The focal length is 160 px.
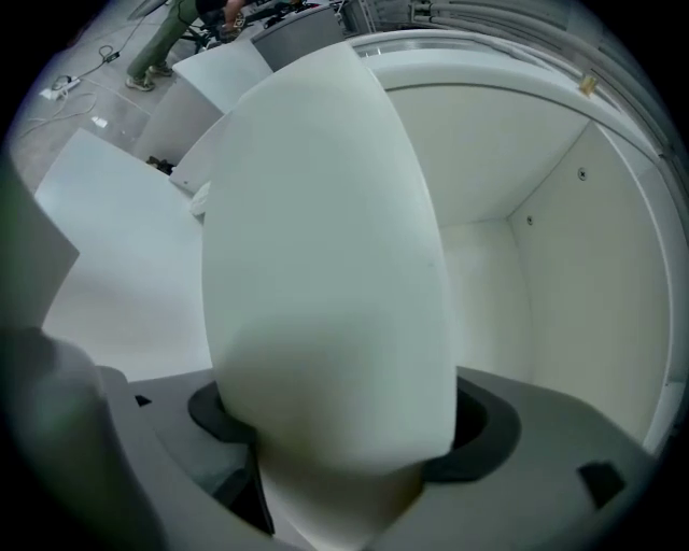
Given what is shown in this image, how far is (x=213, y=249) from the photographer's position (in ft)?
0.224

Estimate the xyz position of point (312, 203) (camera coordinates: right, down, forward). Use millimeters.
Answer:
(-14, -31, 67)

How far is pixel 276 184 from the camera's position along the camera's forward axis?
0.070m

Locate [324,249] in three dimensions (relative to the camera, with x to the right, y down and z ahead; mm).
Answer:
(-8, -11, 64)

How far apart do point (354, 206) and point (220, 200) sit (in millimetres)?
73

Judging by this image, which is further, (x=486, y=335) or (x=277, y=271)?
(x=486, y=335)

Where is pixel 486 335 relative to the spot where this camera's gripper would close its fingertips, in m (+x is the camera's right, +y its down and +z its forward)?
(0.247, 0.048, 0.110)

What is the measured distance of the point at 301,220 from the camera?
0.066 metres

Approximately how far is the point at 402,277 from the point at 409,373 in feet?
0.125

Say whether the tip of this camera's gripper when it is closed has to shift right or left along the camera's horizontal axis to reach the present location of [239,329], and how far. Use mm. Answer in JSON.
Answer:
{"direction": "left", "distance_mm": 40}

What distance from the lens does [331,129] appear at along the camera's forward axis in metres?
0.072

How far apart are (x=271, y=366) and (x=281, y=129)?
127 mm

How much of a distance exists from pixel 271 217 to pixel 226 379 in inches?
3.20

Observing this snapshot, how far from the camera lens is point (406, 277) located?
2.38 inches

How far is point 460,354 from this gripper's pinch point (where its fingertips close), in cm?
24.8

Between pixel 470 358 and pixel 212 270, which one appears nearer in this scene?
pixel 212 270

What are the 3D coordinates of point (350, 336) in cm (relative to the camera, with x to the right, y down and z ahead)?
(0.2, 2.3, 5.9)

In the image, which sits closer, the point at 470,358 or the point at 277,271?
the point at 277,271

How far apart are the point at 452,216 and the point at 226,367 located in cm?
32.0

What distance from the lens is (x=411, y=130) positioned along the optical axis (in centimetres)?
10.4

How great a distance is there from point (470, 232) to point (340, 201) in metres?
0.298

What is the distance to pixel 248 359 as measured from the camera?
0.201ft

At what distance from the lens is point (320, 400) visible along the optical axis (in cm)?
5.7

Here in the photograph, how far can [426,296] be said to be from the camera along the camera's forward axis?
59mm

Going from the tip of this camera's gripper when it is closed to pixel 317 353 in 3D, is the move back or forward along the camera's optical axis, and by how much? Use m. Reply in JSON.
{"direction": "back", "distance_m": 0.047}
